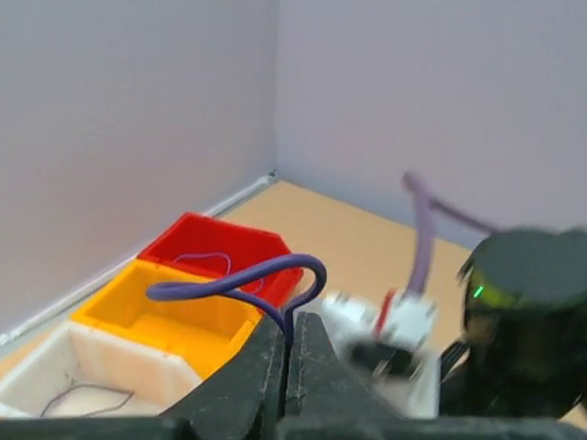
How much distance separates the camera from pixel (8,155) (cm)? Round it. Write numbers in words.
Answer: fifty-nine centimetres
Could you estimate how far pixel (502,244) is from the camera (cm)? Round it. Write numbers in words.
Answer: twenty-six centimetres
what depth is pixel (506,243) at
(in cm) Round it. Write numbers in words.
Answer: twenty-six centimetres
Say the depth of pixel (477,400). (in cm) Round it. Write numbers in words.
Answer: twenty-seven centimetres
